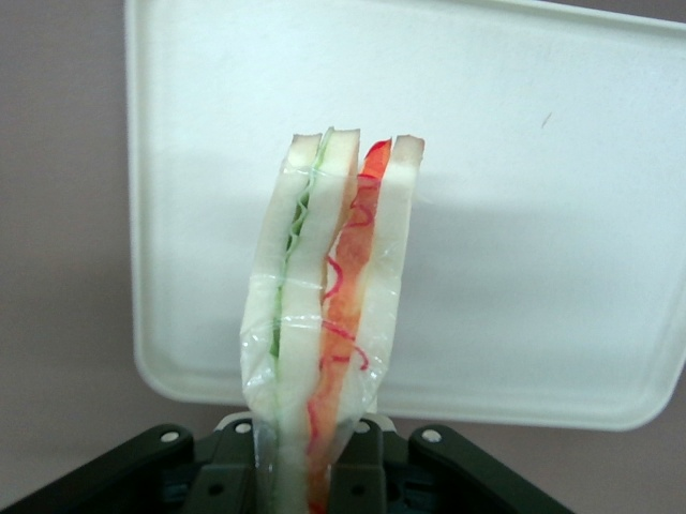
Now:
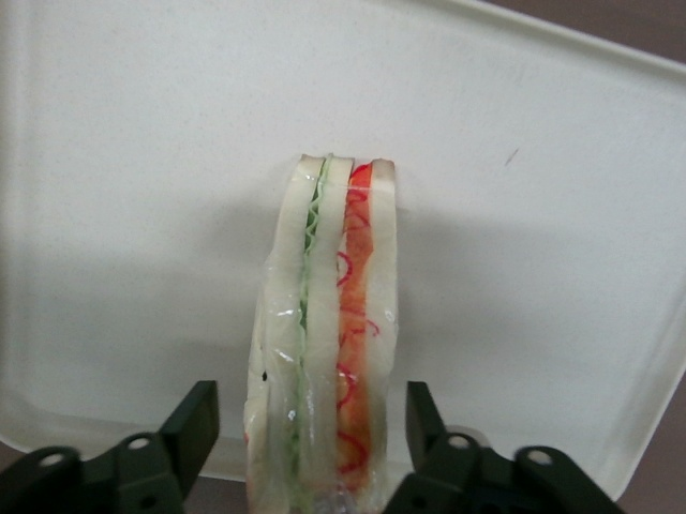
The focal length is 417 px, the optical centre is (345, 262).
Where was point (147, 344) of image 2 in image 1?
hidden
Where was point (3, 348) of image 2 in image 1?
[153, 317]
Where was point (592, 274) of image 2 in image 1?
[623, 212]
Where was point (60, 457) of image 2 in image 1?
on the gripper
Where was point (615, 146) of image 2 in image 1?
[635, 100]
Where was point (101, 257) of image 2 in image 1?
[222, 237]
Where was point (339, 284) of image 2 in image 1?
moved
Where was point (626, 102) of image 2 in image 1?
[641, 61]
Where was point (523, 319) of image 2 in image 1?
[567, 256]
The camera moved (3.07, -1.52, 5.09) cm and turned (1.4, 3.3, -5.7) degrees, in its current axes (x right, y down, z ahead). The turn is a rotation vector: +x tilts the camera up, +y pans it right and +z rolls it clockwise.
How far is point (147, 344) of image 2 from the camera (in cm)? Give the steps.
In image 1: hidden, so can't triangulate
Depth ≈ 22.0 cm
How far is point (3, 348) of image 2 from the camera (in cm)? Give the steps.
In image 1: (153, 317)
Lens distortion: small
Corrected for the turn = (153, 317) rotated by (-1.4, -3.3, 5.7) degrees = (117, 308)
Parallax in x = 117 − 3 = 114 px
Pixels from centre = 117 − 345 = -228 px
Depth = (focal length × move right − pixels from centre × move ahead) ÷ parallax = (417 × 3.07 − (-228) × 5.09) ÷ 114 = (1280.19 − (-1160.52)) ÷ 114 = 2440.71 ÷ 114 = 21.4 cm
